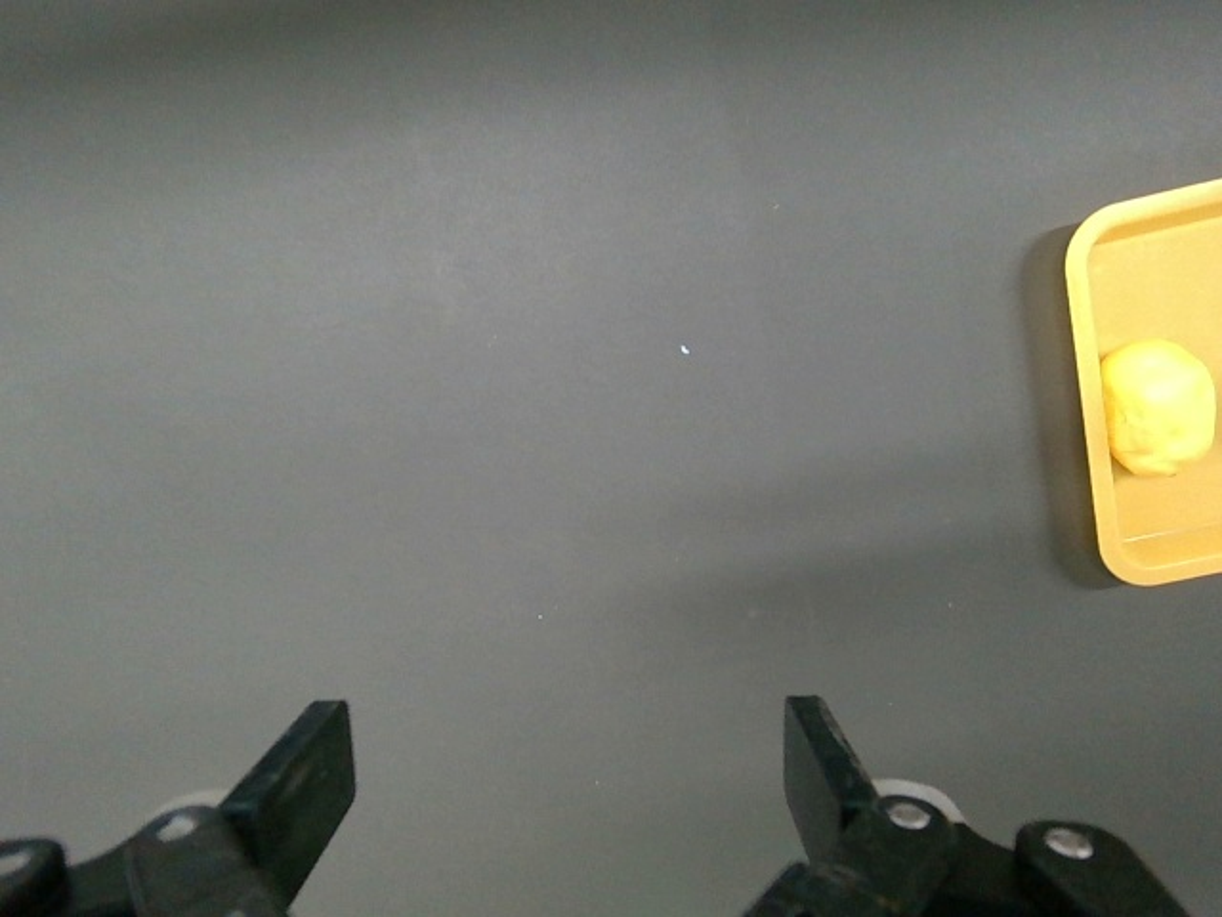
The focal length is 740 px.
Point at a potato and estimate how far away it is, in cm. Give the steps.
Position in the image: (1158, 404)
Opposite edges: (1152, 338), (1169, 474)
Size in pixels = sqrt((1169 - 1152)^2 + (474 - 338)^2) = 137 px
Real size: about 9.1 cm
Depth = focal length * real size / size in pixels = 740 * 9.1 / 137 = 49.2 cm
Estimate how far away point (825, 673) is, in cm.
56.4
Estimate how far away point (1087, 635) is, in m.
0.553
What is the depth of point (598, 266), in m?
0.518
